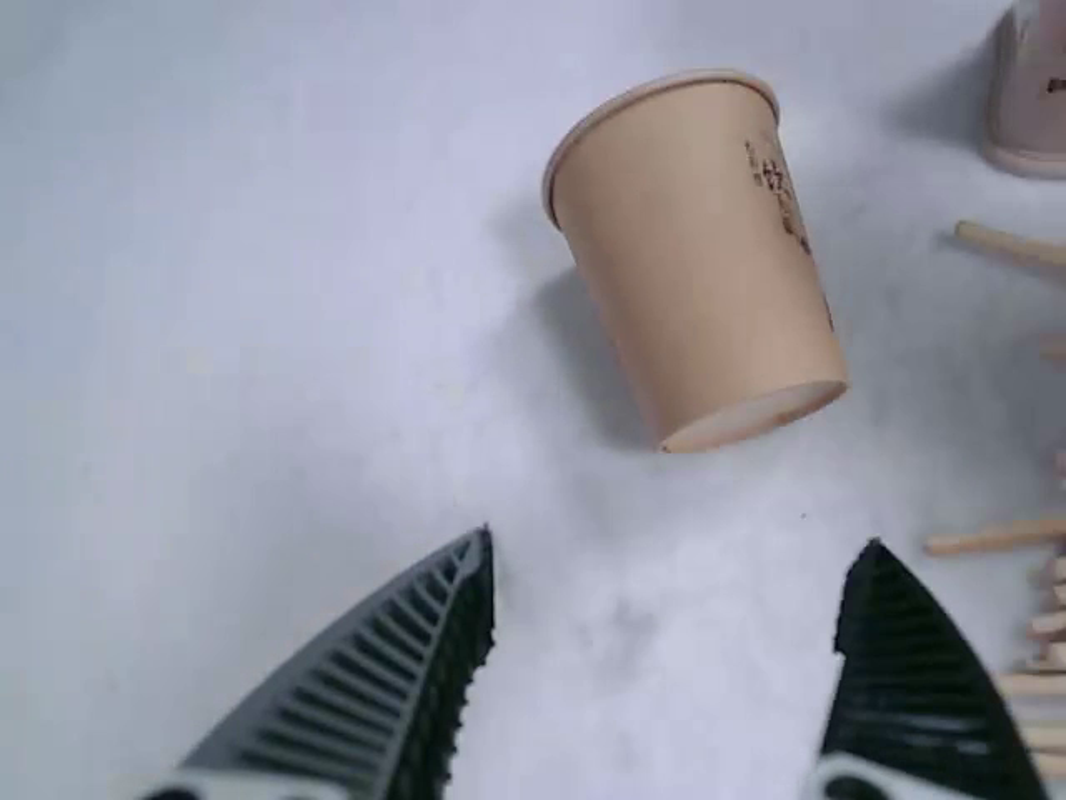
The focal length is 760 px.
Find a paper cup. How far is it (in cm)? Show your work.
Position in the image: (668, 187)
Edge pixels: (590, 288), (805, 232)
Size in pixels = √((805 − 590)² + (288 − 232)²) = 222 px
Actual size ≈ 5.1 cm
Distance from the camera = focal length × actual size / size in pixels = 760 × 5.1 / 222 = 17.5 cm
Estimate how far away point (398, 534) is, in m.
0.225
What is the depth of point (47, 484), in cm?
26.5
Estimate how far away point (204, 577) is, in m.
0.238
